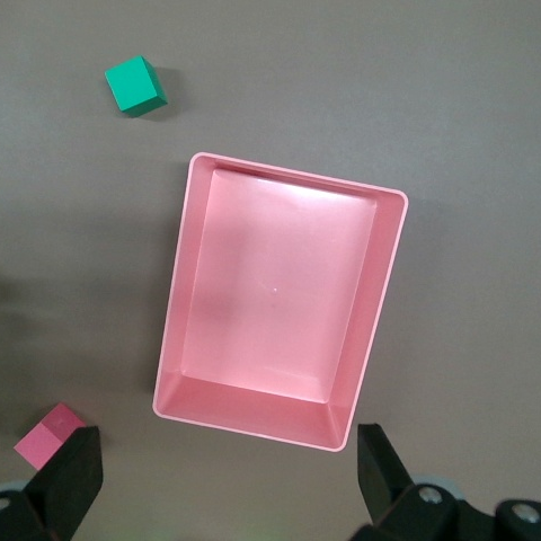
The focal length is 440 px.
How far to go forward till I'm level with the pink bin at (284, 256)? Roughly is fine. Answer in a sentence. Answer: It's 43 centimeters.
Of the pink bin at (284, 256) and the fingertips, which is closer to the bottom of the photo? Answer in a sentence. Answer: The fingertips are closer to the bottom edge than the pink bin at (284, 256).
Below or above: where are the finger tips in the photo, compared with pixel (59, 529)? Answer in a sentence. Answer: In the photo, the finger tips are above pixel (59, 529).
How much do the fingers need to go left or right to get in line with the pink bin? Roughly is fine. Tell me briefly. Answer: Approximately 5 centimeters right.
